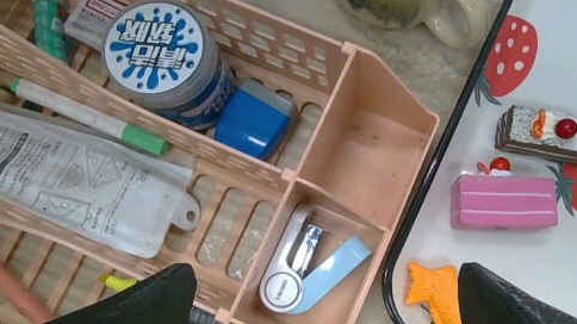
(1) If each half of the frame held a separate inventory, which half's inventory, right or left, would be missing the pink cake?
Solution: left
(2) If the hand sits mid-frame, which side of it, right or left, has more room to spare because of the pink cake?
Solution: left
